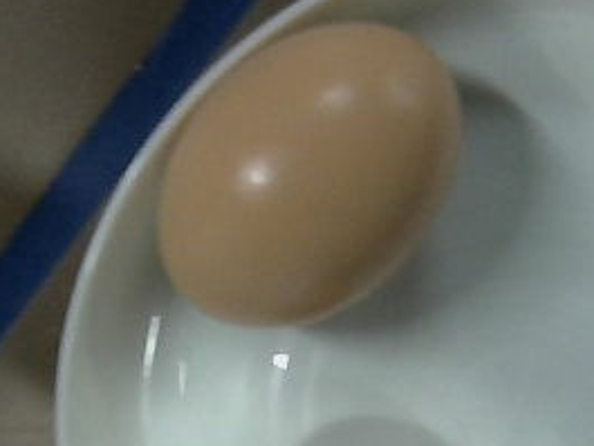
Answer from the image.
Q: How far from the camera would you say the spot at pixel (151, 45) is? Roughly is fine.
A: 0.20 meters.
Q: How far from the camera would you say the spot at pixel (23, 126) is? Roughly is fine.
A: 0.20 meters.
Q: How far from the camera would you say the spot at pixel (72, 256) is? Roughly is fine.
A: 0.20 meters.
